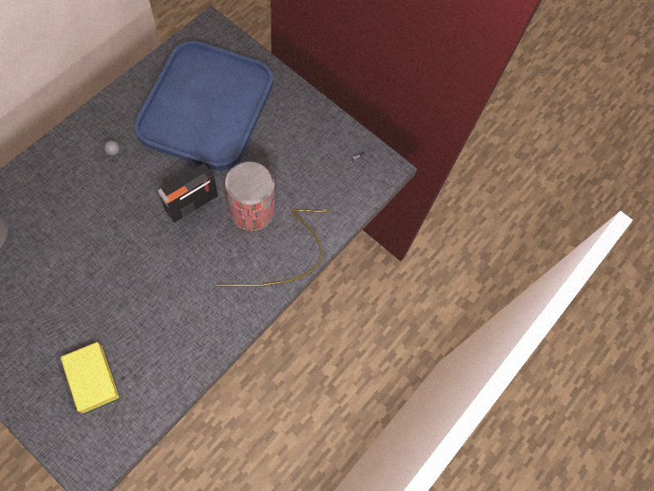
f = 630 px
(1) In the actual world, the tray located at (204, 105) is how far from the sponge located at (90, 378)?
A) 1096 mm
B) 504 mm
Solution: B) 504 mm
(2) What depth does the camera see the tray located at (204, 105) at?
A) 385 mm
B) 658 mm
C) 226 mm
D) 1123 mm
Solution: D) 1123 mm
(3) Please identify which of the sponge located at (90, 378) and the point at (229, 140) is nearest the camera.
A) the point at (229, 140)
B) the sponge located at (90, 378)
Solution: B) the sponge located at (90, 378)
